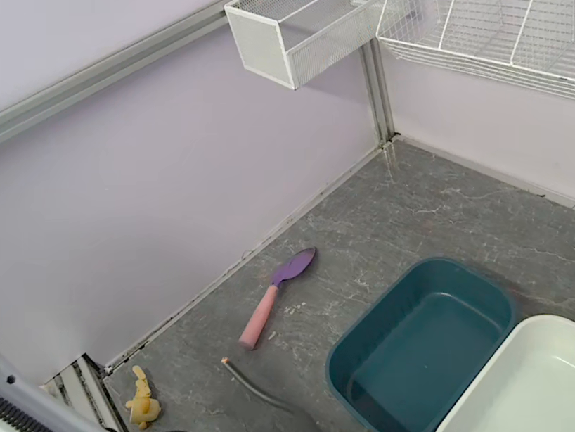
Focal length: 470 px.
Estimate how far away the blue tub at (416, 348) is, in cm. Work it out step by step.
Actual span: about 24.2 cm
Edges: (363, 424), (470, 269)
Span in the image = sqrt((470 - 363)^2 + (424 - 269)^2) = 188 px
Distance = focal length * actual span / span in the image = 470 * 24.2 / 188 = 60.5 cm
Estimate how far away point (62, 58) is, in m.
0.635
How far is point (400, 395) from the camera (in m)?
0.622
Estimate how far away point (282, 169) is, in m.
0.945
